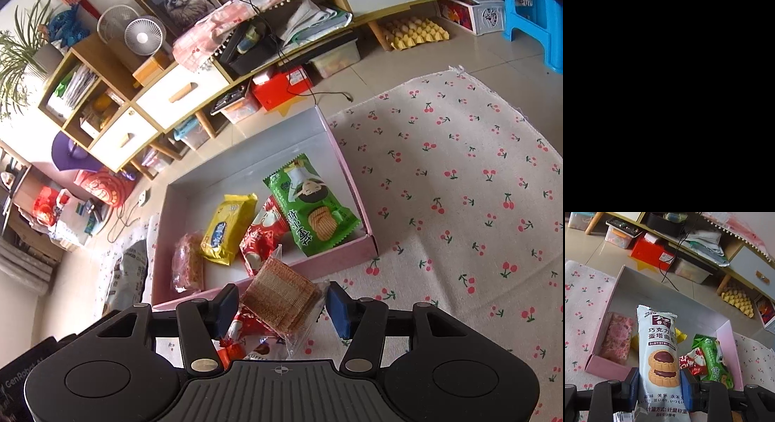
> Taking the spot at 615,297 as the closer one, how much farther is the spot at 619,222? [inches] Tell me briefly.
It's 25.0 inches farther away.
> Find the distance between the glossy cookie packet at 660,361 and the camera. [inches] Tell me briefly.
The camera is 5.7 inches from the glossy cookie packet at 660,361.
> The spot at 715,386 is it farther from camera than the spot at 621,366? Write 1 for yes and 0 for no.
0
> Can you tell if the spot at 748,405 is closer to the camera than the spot at 730,352? Write 1 for yes and 0 for no.
1
> Between the spot at 730,352 and the glossy cookie packet at 660,361, what's the distance? [inches] Tell me briefly.
The distance is about 10.9 inches.
> distance from camera to the spot at 774,215? [inches] Tell me briefly.
Maybe 44.4 inches.
